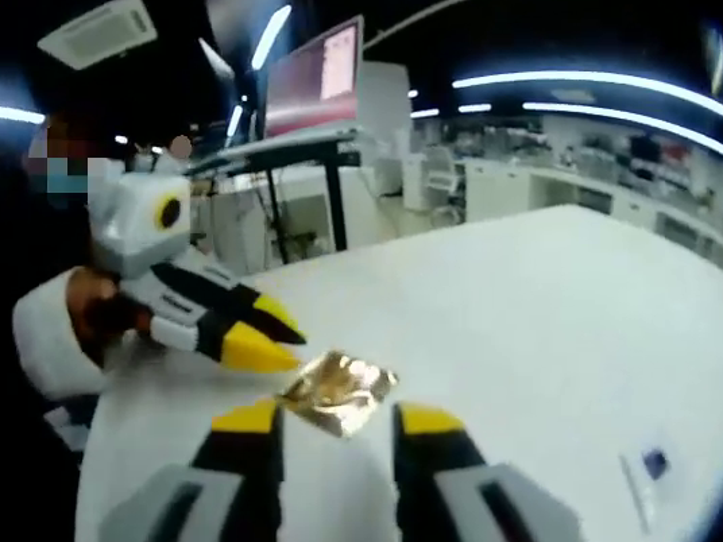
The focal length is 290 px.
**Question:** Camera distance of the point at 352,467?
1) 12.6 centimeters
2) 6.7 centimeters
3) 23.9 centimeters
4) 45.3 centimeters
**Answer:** 1)

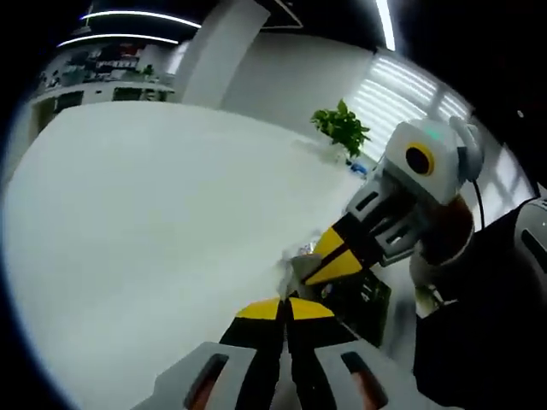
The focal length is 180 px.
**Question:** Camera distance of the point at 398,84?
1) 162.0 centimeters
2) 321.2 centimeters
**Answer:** 1)

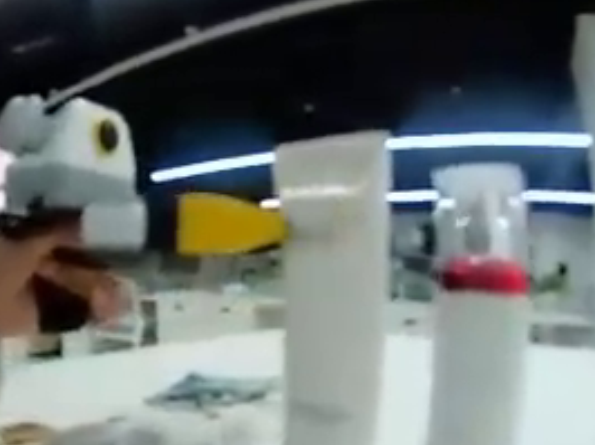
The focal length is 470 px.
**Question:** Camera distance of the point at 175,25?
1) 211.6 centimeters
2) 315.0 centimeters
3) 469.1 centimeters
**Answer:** 2)

